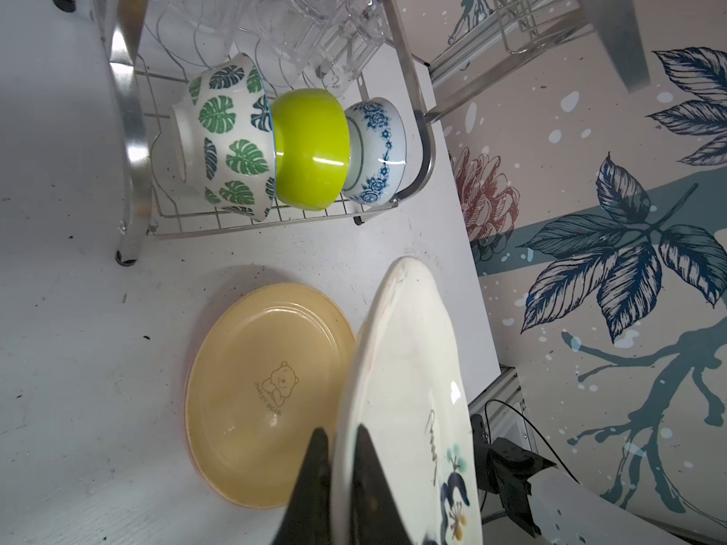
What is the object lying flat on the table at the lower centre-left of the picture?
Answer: A tan plate with a bear design.
Less than 1000 mm between the lens and point x=576, y=60?
Answer: yes
Check the photo: how much farther is point x=244, y=261 than the lime bowl at pixel x=310, y=151? Report lengths in millimeters. Answer in a sentence.
Answer: The depth of point x=244, y=261 exceeds that of the lime bowl at pixel x=310, y=151 by 84 mm.
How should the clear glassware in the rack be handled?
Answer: It should be grasped gently and lifted slowly, so that it does not knock against the neighbouring items.
What depth would a depth sensor at the camera report for the point at pixel x=263, y=377? Report lengths in millimeters. Answer in a sentence.
Answer: The camera sees the point at pixel x=263, y=377 at a depth of 313 mm.
How far does the blue-patterned bowl at pixel x=380, y=151 sit from point x=654, y=195? Report lengths in millimeters. Answer in a sentence.
Answer: The real-world distance between point x=654, y=195 and the blue-patterned bowl at pixel x=380, y=151 is approximately 552 mm.
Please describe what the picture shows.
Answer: A gripper holds a white decorated plate above a white surface, where another plate lies near a metal rack of bowls and clear glassware, beside a wall with a leaf and flower pattern.
